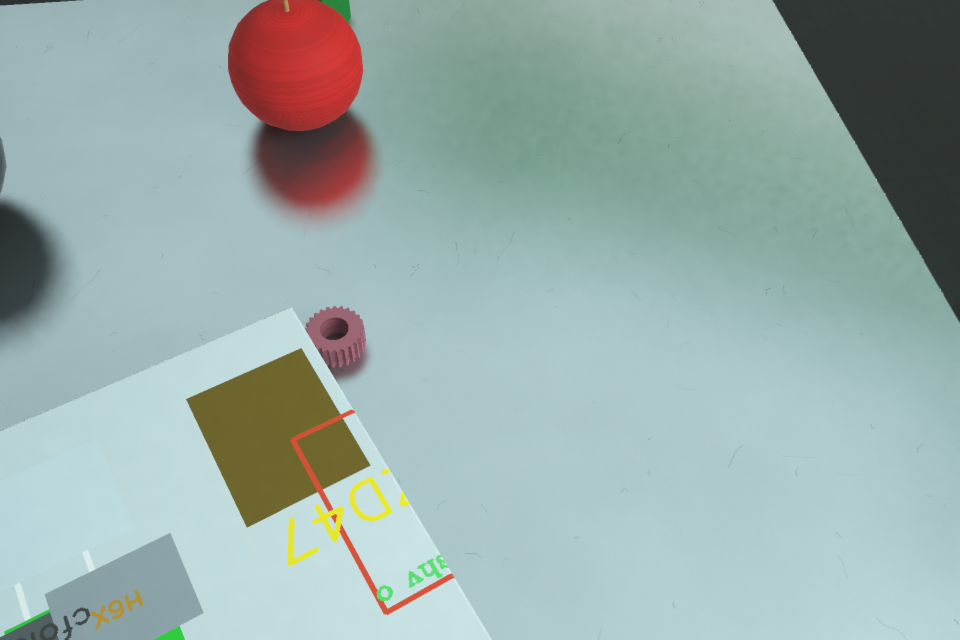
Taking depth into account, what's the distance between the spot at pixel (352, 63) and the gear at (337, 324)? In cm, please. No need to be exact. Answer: Around 14 cm.
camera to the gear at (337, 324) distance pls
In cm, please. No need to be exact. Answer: Around 38 cm.
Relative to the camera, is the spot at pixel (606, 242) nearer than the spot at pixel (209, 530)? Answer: No.
